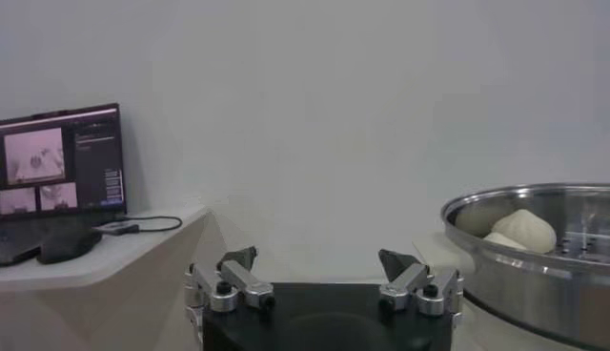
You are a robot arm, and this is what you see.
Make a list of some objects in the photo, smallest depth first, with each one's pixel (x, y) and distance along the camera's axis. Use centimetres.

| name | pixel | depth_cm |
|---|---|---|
| metal steamer pot | [562, 295] | 25.0 |
| white steamed bun | [523, 227] | 41.6 |
| white steamed bun | [496, 237] | 42.9 |
| black computer mouse | [66, 245] | 46.1 |
| black laptop | [60, 171] | 73.8 |

